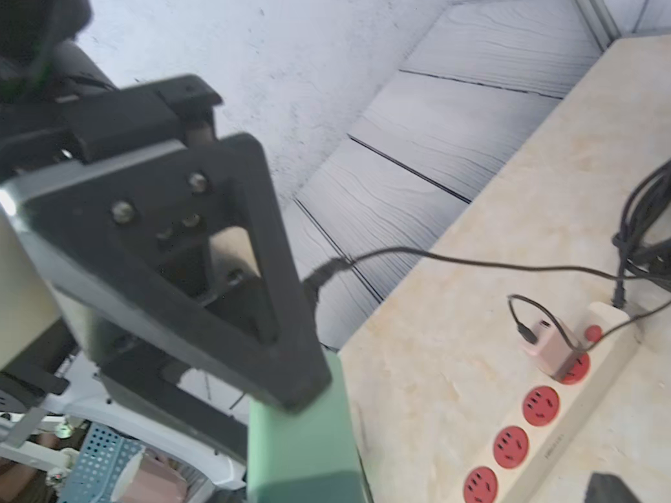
1. Would you need to subtract from the pink adapter's x-coordinate to reach the centre's x?
yes
2. If the cream power strip slid a bit leftward in the camera's view, would the room between it and the gripper become larger or smaller?
smaller
